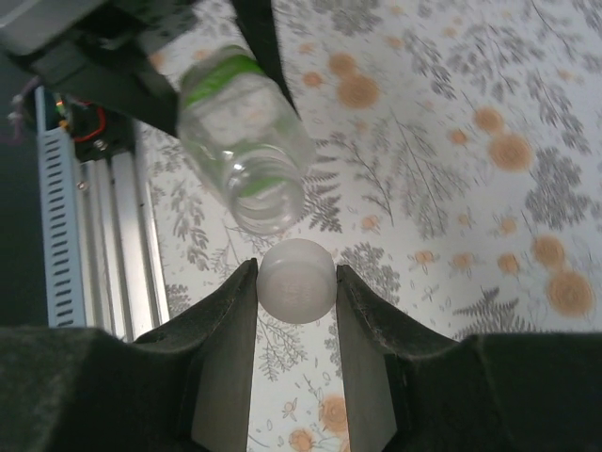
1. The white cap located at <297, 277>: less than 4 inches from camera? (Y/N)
N
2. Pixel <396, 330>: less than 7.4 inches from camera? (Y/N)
Y
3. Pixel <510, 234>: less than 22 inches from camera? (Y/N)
Y
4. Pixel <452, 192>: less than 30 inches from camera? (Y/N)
Y
